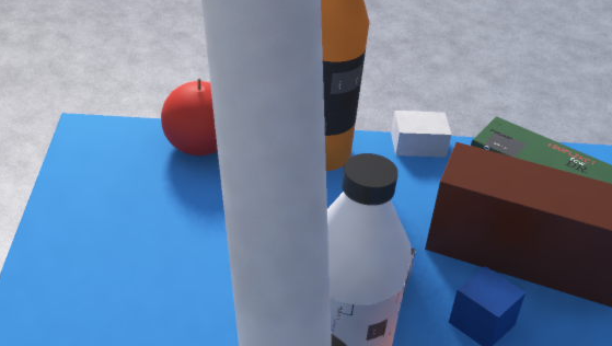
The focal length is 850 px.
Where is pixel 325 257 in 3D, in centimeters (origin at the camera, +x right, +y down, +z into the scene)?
(0.9, 3.7, 37.8)

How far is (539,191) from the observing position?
65.6cm

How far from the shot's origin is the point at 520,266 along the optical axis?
0.676 meters

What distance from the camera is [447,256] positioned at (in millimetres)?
697

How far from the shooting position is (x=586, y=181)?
0.670 m

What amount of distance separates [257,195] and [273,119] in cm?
3.6

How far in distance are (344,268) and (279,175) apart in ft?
0.529

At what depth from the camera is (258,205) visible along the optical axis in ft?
1.131

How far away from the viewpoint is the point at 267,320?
0.378m

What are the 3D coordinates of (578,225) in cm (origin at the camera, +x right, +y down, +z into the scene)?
(19.9, 3.8, 63.5)

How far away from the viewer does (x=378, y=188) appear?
1.522ft

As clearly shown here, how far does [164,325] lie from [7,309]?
116 millimetres

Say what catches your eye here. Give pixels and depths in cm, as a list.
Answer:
- block (486, 308): 60.8 cm

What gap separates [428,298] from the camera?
0.660 meters

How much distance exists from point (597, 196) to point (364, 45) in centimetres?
21.7
